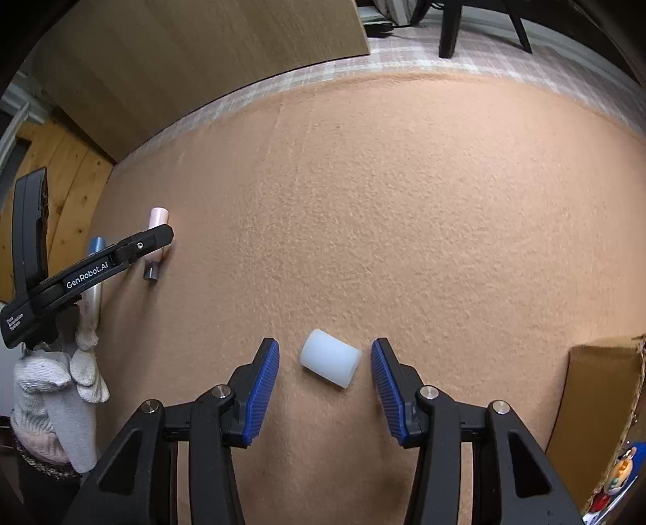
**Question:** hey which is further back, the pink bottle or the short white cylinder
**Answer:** pink bottle

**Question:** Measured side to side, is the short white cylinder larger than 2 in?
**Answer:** no

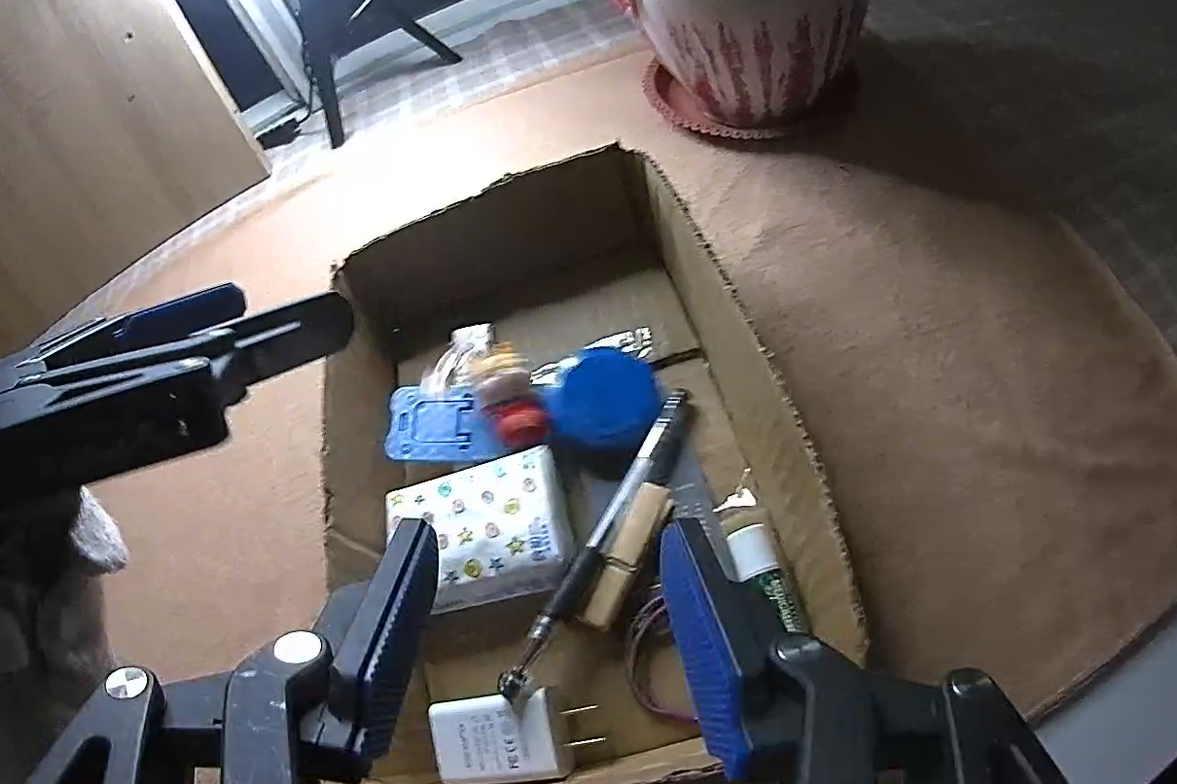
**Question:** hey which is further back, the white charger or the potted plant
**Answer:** potted plant

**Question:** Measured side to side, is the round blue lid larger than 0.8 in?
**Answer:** yes

